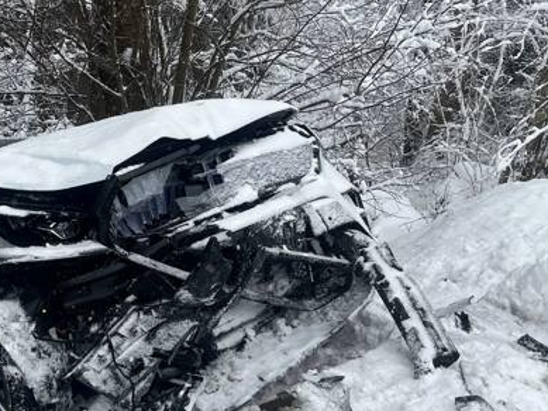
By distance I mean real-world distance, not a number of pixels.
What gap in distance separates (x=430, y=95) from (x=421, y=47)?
2014 mm

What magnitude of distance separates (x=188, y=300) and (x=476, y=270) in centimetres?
222

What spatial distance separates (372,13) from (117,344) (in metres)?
5.91

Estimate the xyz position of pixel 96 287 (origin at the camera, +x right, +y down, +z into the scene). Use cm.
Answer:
(-77, 36, 331)

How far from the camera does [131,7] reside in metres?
5.75

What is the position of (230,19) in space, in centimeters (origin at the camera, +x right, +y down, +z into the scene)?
(-38, -158, 675)

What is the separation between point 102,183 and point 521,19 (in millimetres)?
5641

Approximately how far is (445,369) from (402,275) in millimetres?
504

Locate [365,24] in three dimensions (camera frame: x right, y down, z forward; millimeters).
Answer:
(873, -1763, 7949)

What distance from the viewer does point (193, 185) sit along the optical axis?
11.5 ft

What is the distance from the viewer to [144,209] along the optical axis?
342 centimetres

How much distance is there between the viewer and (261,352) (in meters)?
3.63

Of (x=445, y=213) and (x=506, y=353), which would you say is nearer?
(x=506, y=353)

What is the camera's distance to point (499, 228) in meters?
5.18

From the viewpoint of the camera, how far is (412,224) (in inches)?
298

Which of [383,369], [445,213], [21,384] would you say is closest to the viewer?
[21,384]

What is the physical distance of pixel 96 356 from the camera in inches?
124

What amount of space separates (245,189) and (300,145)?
403 mm

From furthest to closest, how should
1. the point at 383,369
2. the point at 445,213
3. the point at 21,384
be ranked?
the point at 445,213 → the point at 383,369 → the point at 21,384

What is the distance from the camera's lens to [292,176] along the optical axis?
3735 mm

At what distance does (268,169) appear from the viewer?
3.64 m

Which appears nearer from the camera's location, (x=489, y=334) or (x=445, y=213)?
(x=489, y=334)
